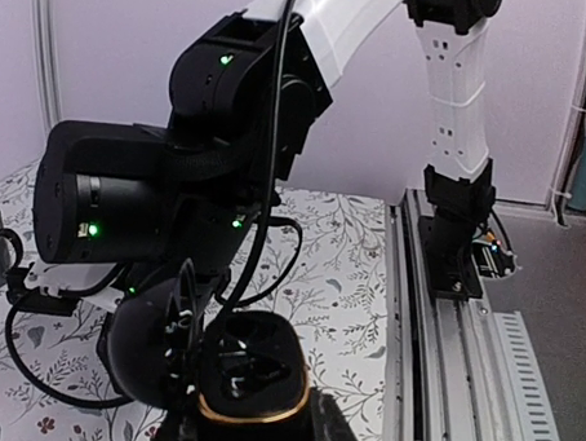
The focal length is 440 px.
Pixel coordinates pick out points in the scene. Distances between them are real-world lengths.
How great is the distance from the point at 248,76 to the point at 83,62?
0.734 metres

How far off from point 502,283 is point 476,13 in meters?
0.351

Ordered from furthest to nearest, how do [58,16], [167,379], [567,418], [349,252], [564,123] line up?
[58,16], [564,123], [349,252], [567,418], [167,379]

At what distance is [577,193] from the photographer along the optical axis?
28.15 inches

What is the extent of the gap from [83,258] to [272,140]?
0.107 m

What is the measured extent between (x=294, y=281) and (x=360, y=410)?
0.200 m

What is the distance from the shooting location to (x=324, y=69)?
237mm

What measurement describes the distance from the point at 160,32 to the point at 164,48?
1.18 inches

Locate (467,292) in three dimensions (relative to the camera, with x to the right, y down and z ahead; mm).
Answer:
(215, 90, 510)

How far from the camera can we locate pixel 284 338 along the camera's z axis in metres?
0.091

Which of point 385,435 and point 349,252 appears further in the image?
point 349,252

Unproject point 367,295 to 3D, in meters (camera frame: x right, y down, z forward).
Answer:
(0.088, 0.089, 0.513)

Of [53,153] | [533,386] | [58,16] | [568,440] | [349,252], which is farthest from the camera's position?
[58,16]

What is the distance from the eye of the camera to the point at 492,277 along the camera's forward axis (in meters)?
0.548

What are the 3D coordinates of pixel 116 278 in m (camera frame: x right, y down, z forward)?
(-0.108, 0.037, 0.255)

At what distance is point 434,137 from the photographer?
475 mm

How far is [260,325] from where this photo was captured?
0.313ft

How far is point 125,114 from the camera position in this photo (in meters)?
0.811

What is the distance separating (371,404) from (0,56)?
2.684 ft

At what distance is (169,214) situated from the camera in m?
0.211

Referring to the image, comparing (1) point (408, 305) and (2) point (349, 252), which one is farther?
(2) point (349, 252)

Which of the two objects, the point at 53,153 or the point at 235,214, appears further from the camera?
the point at 235,214

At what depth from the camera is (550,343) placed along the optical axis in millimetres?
437
